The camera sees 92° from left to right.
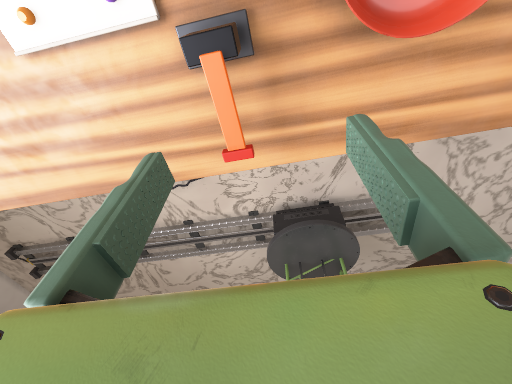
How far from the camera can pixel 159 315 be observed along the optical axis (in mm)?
48

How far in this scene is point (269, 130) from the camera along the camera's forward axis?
15.47 inches

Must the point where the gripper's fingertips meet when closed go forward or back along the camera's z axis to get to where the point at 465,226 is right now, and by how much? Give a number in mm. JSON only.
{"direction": "back", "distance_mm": 81}

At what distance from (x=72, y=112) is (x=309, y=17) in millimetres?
365

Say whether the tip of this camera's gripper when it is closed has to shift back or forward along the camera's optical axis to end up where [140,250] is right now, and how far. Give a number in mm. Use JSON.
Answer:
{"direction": "back", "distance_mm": 33}

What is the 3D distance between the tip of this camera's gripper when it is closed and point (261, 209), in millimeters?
1341

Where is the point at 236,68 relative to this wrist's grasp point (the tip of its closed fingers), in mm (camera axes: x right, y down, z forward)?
(-25, -145, 195)

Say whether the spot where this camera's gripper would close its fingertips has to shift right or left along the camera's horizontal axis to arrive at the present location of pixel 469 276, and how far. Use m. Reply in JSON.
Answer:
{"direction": "right", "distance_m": 0.038}

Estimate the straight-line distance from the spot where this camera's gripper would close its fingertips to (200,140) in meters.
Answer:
0.282

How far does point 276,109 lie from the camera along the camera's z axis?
373mm

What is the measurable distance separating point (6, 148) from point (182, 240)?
1260 millimetres

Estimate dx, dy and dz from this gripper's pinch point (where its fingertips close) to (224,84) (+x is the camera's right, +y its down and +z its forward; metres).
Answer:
(-0.035, -0.103, 0.148)

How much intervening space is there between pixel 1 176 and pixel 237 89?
464 millimetres

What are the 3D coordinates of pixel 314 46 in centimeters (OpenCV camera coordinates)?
(7.6, -18.8, 32.2)

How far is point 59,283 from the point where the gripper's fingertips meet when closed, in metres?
0.103

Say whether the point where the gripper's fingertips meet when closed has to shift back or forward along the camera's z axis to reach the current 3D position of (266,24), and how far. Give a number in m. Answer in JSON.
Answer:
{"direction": "forward", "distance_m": 0.164}

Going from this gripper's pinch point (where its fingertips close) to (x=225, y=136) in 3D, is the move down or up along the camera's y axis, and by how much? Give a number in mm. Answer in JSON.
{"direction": "up", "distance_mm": 51}

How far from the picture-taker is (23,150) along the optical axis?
0.421 m

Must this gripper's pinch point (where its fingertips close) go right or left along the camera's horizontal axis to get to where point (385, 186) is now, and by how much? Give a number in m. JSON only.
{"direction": "right", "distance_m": 0.050}

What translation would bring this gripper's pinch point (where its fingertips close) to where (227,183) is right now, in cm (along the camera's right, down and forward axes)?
(-15.5, -2.3, 122.3)
